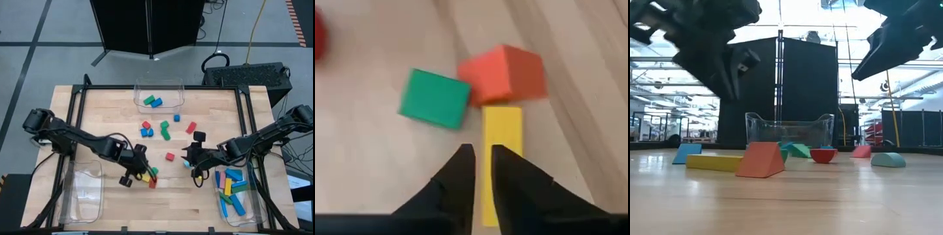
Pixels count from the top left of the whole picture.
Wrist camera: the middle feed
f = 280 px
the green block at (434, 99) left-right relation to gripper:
left
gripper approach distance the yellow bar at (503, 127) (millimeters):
60
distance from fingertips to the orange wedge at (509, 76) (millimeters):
70
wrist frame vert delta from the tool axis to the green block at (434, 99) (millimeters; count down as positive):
-5
